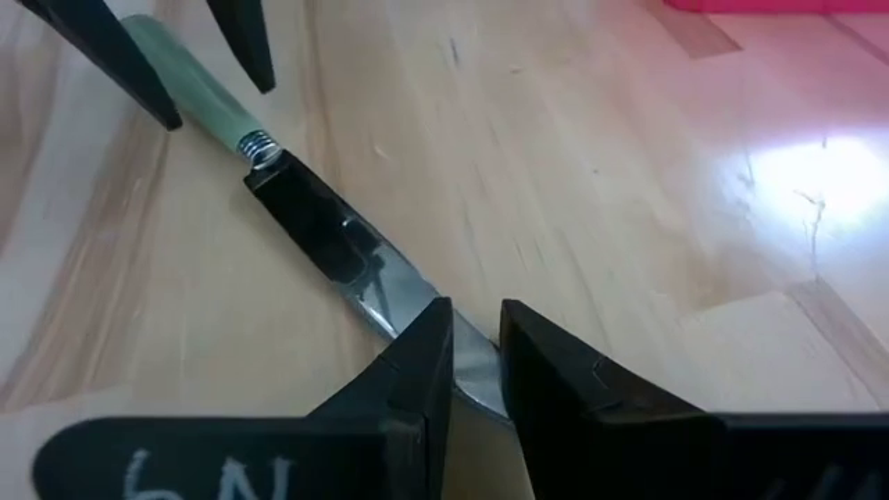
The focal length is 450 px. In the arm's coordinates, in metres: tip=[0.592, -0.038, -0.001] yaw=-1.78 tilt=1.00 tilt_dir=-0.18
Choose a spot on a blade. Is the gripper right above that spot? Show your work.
Blade: pixel (381, 284)
Going straight down, the gripper lands at: (483, 324)
Error right in the picture ≈ -0.022 m
Error up in the picture ≈ 0.003 m
Picture right, in the arm's axes = (cos(yaw), sin(yaw)) = (cos(-1.78), sin(-1.78)) = (-0.208, -0.978)
Picture up, in the arm's axes = (-sin(yaw), cos(yaw)) = (0.978, -0.208)
Move = error right * picture right + error up * picture up = -0.022 * (-0.208, -0.978) + 0.003 * (0.978, -0.208) = (0.008, 0.021) m
New position = tip + move = (0.592, -0.038) + (0.008, 0.021) = (0.600, -0.017) m
Distance to move = sqrt(0.008^2 + 0.021^2) = 0.022 m
Lined up (within 0.02 m)? 0.022 >= 0.02, so no
